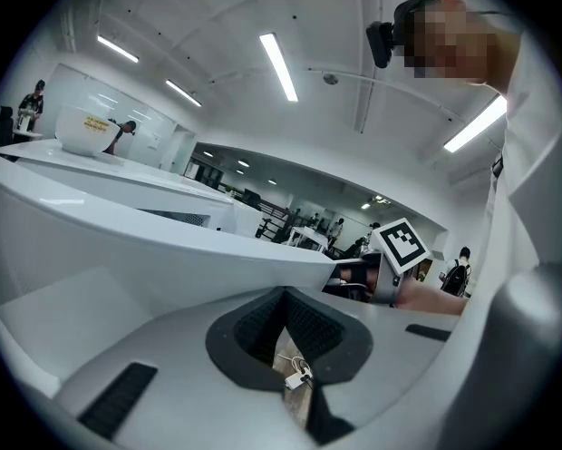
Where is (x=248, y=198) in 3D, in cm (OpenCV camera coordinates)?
(-47.7, -39.5, 196.6)

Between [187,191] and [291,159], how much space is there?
3.272m

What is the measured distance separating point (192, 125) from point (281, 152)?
3700 mm

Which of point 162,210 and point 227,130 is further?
point 227,130

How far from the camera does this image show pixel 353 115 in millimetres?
2213

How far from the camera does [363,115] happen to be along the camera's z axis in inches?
75.93

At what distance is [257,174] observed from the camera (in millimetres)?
4919

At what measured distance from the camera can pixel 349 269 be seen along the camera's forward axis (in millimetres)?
172

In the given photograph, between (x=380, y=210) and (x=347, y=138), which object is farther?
(x=380, y=210)

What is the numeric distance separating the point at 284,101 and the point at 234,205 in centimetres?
380.5

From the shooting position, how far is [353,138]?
2525 mm

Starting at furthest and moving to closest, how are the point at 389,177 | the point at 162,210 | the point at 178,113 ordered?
1. the point at 178,113
2. the point at 389,177
3. the point at 162,210

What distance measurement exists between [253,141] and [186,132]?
2936 mm

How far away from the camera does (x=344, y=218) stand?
471.2 centimetres

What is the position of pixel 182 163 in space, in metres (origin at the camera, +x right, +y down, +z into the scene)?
(-3.633, -2.224, 4.138)

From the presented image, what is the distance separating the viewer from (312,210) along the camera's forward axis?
15.671 ft

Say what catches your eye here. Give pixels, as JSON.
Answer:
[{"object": "bowl", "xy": [86, 129]}, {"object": "door", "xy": [204, 255]}]

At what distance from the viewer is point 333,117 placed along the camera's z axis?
2.548 metres
